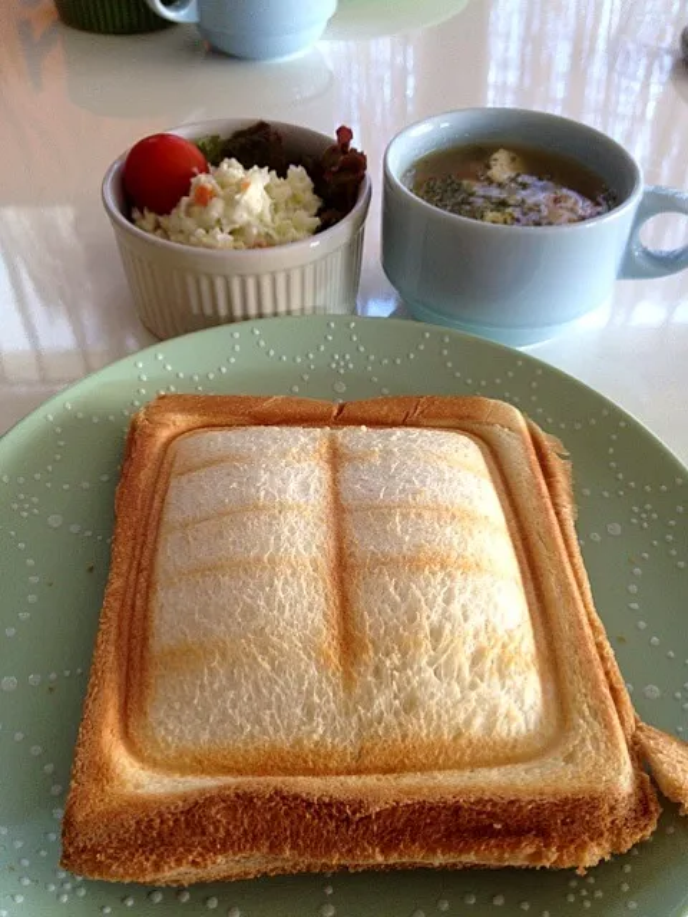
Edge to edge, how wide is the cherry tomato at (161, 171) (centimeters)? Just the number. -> 2.8
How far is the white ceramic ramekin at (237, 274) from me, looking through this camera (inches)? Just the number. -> 17.2
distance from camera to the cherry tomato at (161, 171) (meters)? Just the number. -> 0.452
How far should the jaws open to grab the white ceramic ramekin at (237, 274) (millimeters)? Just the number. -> 79
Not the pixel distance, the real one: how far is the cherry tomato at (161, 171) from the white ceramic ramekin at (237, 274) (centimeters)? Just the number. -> 4.8
